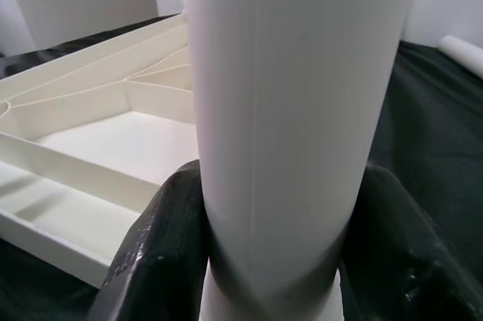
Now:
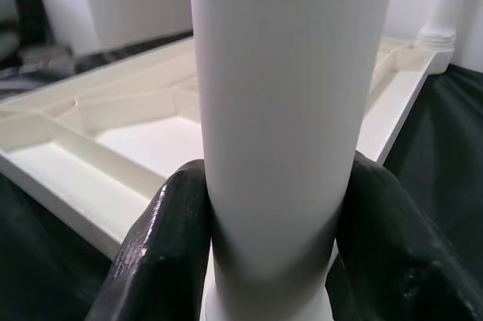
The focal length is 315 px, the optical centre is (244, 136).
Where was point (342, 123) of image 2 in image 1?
moved
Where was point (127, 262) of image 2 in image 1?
on the gripper
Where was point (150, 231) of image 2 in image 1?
on the gripper
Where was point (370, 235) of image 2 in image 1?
on the gripper
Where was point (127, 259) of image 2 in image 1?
on the gripper
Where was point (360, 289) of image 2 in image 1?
on the gripper
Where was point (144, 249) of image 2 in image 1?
on the gripper
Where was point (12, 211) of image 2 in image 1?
out of view
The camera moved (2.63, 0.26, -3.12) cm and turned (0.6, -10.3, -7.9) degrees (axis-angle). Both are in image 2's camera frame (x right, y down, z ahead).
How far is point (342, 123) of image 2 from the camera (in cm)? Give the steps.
In image 1: it moved, so can't triangulate
Estimated depth ~ 6.1 cm
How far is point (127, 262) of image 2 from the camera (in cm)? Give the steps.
In image 1: it moves with the camera, so can't triangulate
Estimated depth ~ 5.7 cm
